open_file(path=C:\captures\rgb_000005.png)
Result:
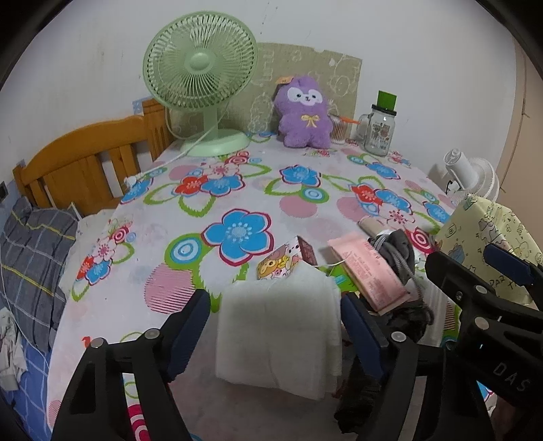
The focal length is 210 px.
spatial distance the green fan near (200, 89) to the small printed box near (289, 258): 0.339 m
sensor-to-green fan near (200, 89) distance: 0.288 m
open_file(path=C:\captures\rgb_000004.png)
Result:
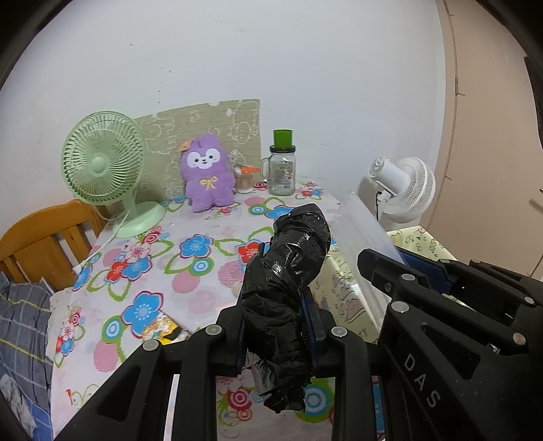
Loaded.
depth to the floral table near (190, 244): 0.418 m
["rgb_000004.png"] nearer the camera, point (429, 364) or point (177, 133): point (429, 364)
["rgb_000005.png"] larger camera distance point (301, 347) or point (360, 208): point (360, 208)
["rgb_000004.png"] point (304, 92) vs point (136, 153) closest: point (136, 153)
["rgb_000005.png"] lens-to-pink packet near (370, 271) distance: 0.170 m
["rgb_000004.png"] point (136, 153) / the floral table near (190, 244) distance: 0.235 m
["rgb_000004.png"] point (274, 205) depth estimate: 0.547 m
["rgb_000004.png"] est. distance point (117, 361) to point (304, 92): 0.820 m
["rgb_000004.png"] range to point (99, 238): 0.445 m
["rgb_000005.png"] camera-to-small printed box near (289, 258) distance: 0.169 m
